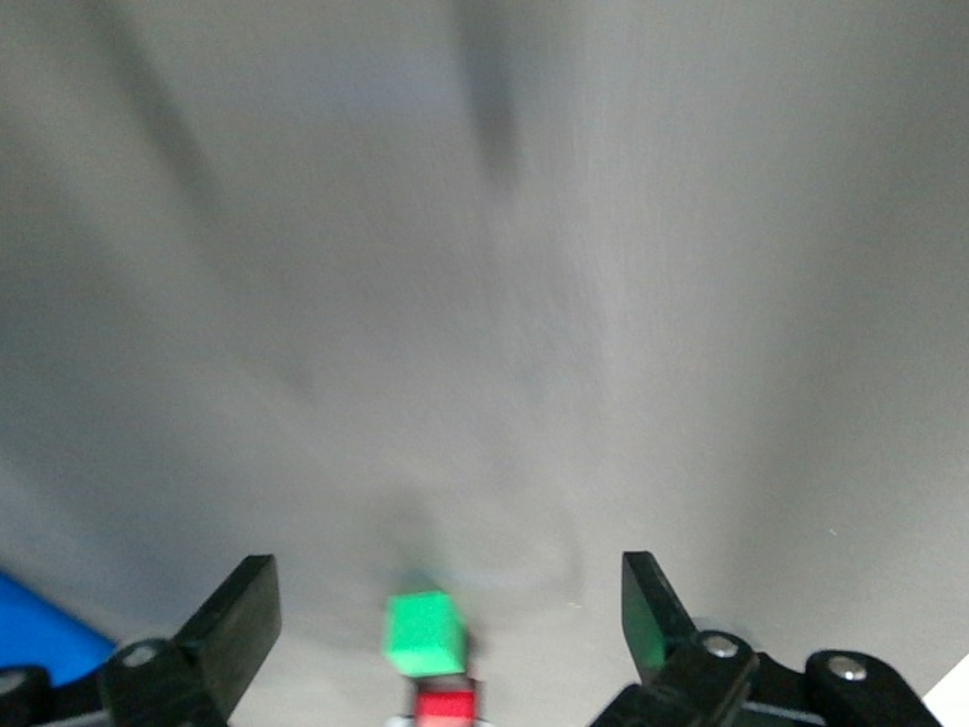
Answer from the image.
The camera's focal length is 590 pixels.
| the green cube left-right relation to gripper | left |
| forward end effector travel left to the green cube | 17.0 centimetres |
